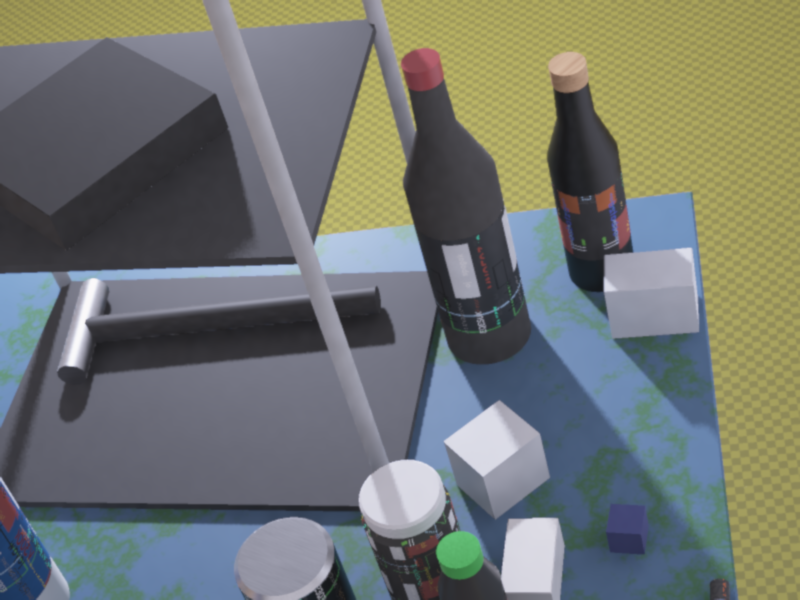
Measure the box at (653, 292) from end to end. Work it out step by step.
Physical span ≈ 7.5 cm
Opposite edges: (605, 297), (696, 289)
Apparent span = √((696 − 605)² + (297 − 289)²) = 91 px
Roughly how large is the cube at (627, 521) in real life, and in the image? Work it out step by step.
Physical span ≈ 3.5 cm
Opposite edges: (625, 552), (629, 505)
Apparent span = √((629 − 625)² + (552 − 505)²) = 47 px
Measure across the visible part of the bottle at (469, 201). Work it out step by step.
Physical span ≈ 7.3 cm
Opposite edges: (412, 216), (501, 194)
Apparent span = √((501 − 412)² + (216 − 194)²) = 92 px
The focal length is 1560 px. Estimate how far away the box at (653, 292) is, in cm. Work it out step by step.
Distance = focal length × physical span ÷ apparent span = 1560 × 7.5 ÷ 91 = 128.6 cm
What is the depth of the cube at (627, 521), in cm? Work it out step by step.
Distance = focal length × physical span ÷ apparent span = 1560 × 3.5 ÷ 47 = 116.2 cm
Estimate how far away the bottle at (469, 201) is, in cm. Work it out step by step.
Distance = focal length × physical span ÷ apparent span = 1560 × 7.3 ÷ 92 = 123.8 cm
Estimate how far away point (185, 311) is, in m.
1.427
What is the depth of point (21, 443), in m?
1.390
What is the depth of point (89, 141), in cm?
114.1
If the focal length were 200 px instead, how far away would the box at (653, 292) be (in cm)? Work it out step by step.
Distance = focal length × physical span ÷ apparent span = 200 × 7.5 ÷ 91 = 16.5 cm
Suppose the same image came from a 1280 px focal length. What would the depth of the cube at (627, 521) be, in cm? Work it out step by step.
Distance = focal length × physical span ÷ apparent span = 1280 × 3.5 ÷ 47 = 95.3 cm
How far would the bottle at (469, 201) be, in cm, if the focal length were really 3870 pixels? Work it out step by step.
Distance = focal length × physical span ÷ apparent span = 3870 × 7.3 ÷ 92 = 307.1 cm
